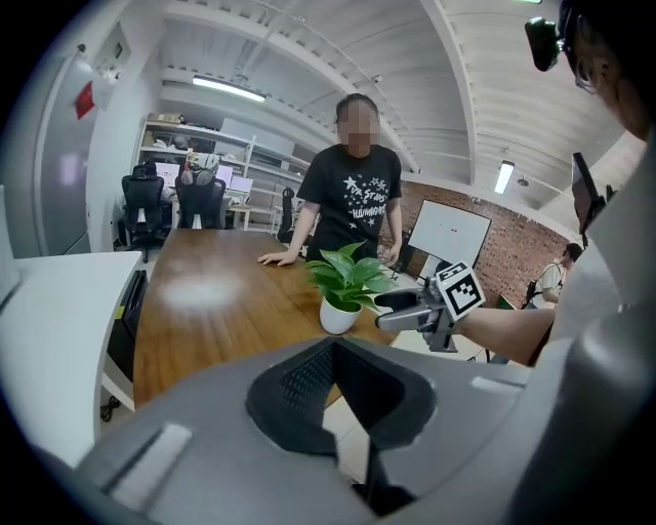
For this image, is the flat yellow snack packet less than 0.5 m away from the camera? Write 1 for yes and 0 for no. I don't see a flat yellow snack packet.
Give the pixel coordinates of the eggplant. I can't see the eggplant here.
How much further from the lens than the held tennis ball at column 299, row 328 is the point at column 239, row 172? I can't tell, because I don't see any held tennis ball.
